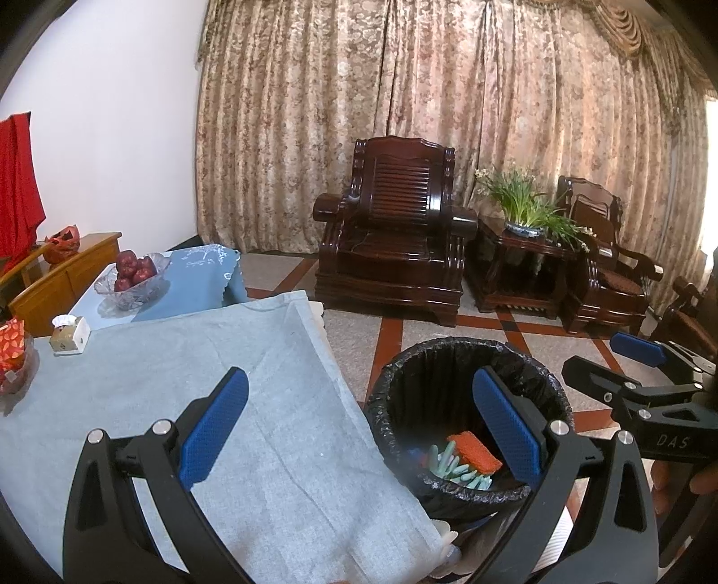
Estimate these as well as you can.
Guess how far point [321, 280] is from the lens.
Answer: 5.0 feet
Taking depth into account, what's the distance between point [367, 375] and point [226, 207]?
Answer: 6.6 feet
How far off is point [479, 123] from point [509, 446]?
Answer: 7.1 feet
